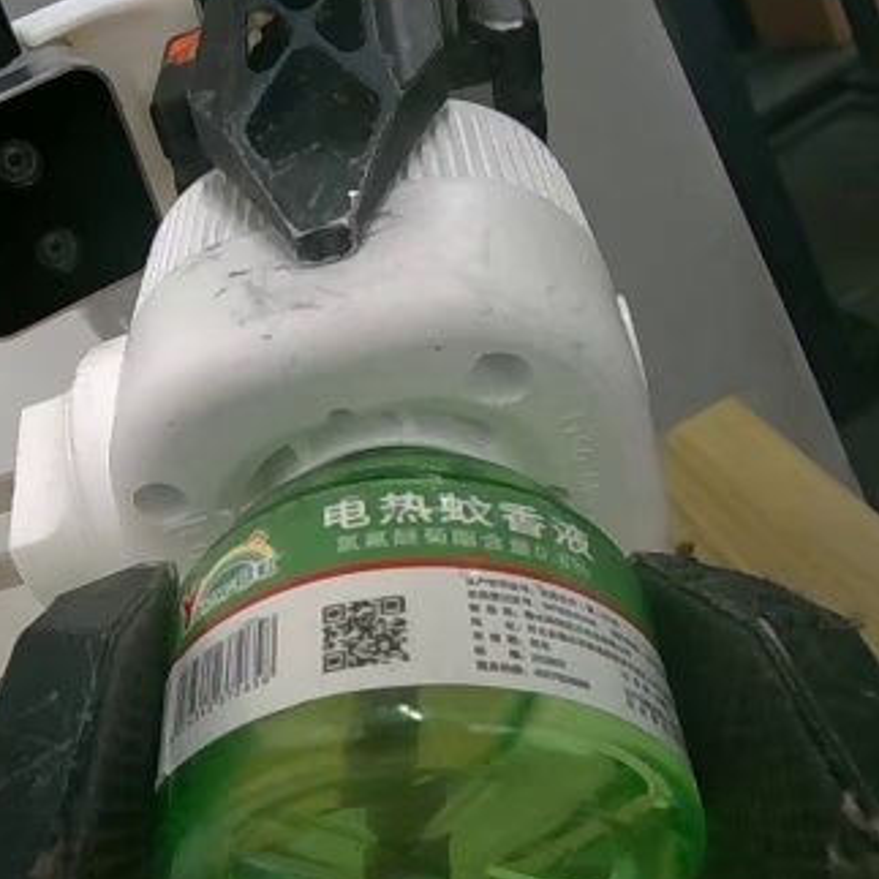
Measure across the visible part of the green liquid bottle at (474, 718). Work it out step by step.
Real size ≈ 3.7 cm
Opposite edges: (164, 718), (676, 718)
Apparent size = 676 - 164 = 512 px
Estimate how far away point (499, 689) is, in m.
0.069
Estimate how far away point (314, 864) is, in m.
0.077
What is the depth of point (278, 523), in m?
0.083
